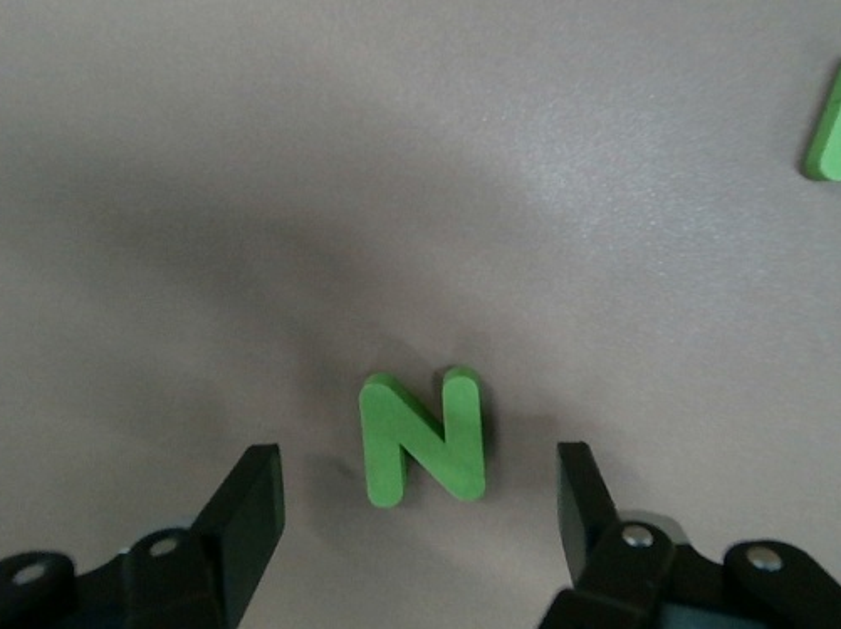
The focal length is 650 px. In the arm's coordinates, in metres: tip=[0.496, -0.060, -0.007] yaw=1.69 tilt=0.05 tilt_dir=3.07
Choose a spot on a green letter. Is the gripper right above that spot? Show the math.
Green letter: pixel (396, 421)
Where the gripper would land: (418, 467)
Error right in the image ≈ -0.005 m
Error up in the image ≈ 0.014 m
Image right, in the arm's axes = (cos(yaw), sin(yaw)) = (cos(1.69), sin(1.69)) = (-0.119, 0.993)
Image up, in the arm's axes = (-sin(yaw), cos(yaw)) = (-0.993, -0.119)
Move = error right × image right + error up × image up = -0.005 × (-0.119, 0.993) + 0.014 × (-0.993, -0.119) = (-0.013, -0.007) m
Goal = tip + move = (0.496, -0.060) + (-0.013, -0.007) = (0.483, -0.067) m
Length of the move = √((-0.013)² + (-0.007)²) = 0.015 m
Lined up (within 0.02 m)? 0.015 < 0.02, so yes
